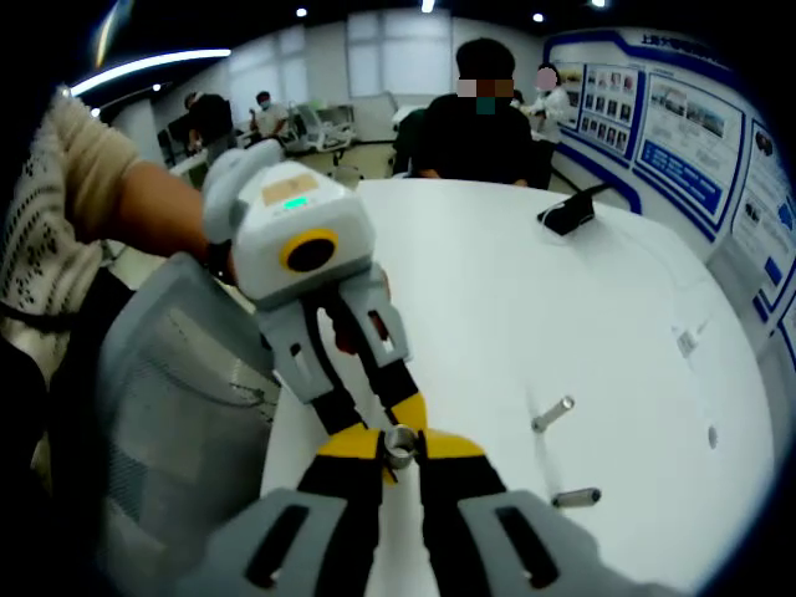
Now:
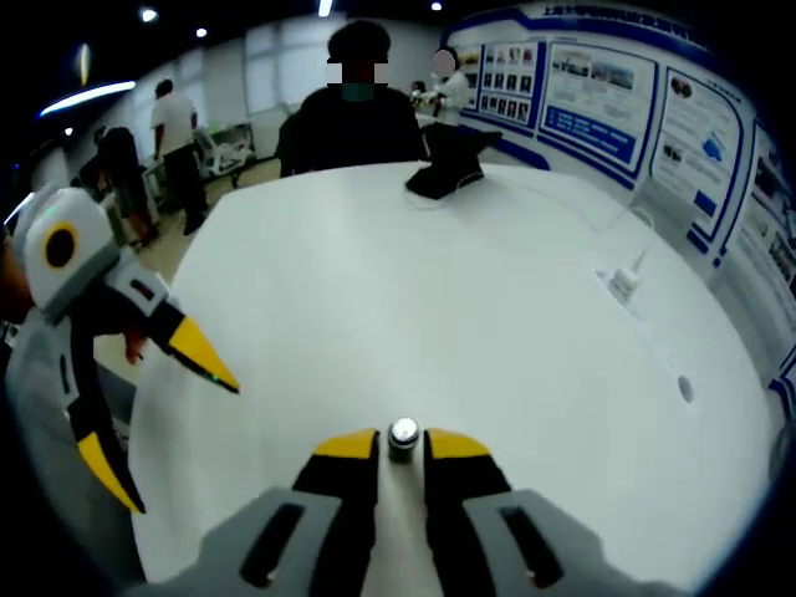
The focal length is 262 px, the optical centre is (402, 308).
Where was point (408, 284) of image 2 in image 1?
[548, 309]
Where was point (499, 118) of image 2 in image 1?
[598, 143]
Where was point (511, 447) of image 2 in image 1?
[600, 439]
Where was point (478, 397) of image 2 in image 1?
[587, 402]
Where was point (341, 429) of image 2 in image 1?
[504, 408]
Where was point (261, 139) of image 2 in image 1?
[363, 123]
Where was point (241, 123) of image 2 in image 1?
[343, 105]
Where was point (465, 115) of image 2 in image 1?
[566, 133]
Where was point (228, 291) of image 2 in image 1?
[397, 281]
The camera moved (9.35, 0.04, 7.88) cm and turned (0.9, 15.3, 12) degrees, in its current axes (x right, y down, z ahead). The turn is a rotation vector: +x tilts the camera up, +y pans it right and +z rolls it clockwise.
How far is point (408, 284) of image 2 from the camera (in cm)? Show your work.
Same point in image 1: (548, 309)
Lens distortion: too large to triangulate
Depth ≈ 26.3 cm
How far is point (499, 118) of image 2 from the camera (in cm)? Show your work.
Same point in image 1: (598, 143)
Lens distortion: too large to triangulate
Depth ≈ 235.5 cm
